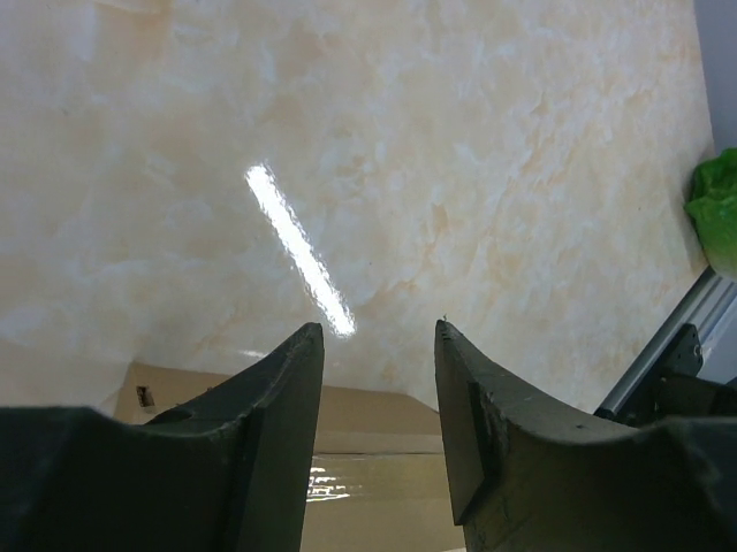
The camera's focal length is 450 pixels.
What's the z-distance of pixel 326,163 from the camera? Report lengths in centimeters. Around 26.6 cm.
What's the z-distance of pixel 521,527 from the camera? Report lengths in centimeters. Around 6.6 cm.
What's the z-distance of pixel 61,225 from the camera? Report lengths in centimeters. Around 19.8 cm.
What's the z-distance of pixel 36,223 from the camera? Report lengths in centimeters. Around 19.3 cm.
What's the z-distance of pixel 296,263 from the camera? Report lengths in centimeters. Around 26.2 cm.
